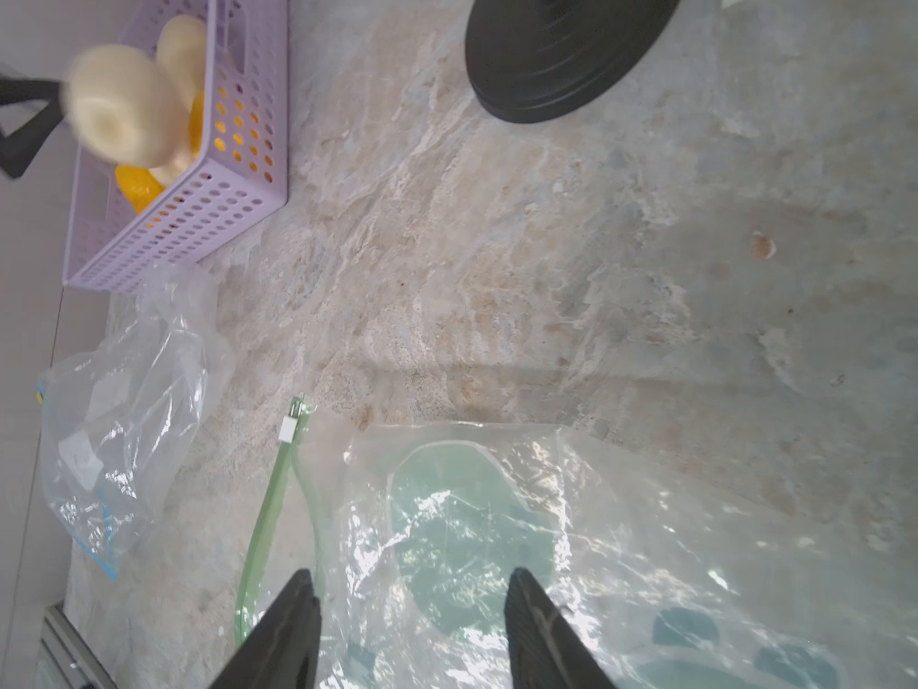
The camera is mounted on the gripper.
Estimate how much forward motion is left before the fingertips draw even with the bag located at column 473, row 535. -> about 9.1 cm
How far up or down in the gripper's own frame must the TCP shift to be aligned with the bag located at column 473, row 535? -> down by 8.8 cm
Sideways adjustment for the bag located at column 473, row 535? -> right by 3.4 cm
